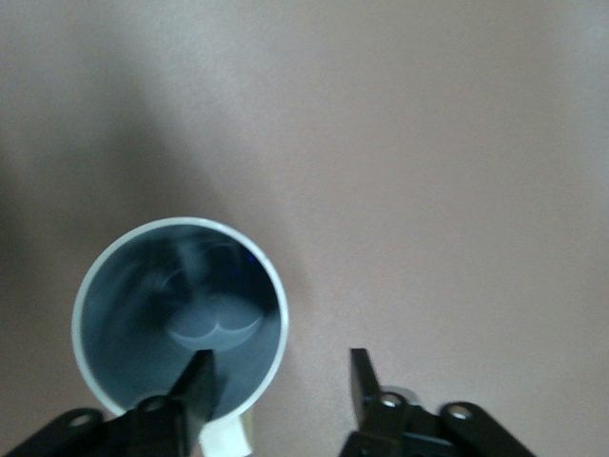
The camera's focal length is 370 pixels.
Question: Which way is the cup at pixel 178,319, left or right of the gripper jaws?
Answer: left

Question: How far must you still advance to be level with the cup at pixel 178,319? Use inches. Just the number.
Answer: 2.1

